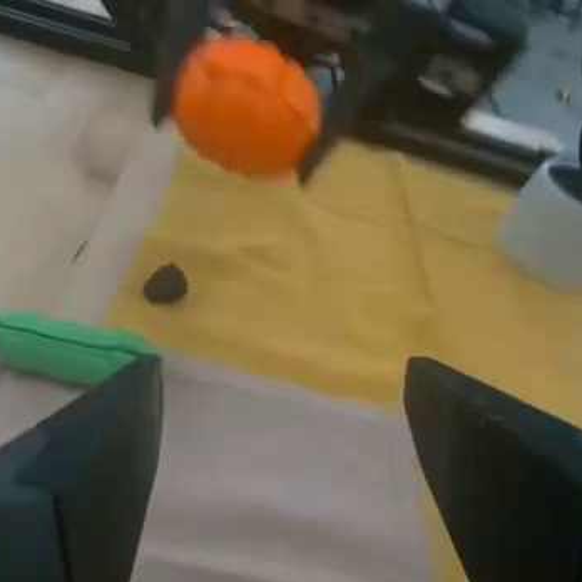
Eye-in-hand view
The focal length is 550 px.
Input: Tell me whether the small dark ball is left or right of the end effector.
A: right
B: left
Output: B
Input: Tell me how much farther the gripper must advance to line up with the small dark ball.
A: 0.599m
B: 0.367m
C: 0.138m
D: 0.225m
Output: D
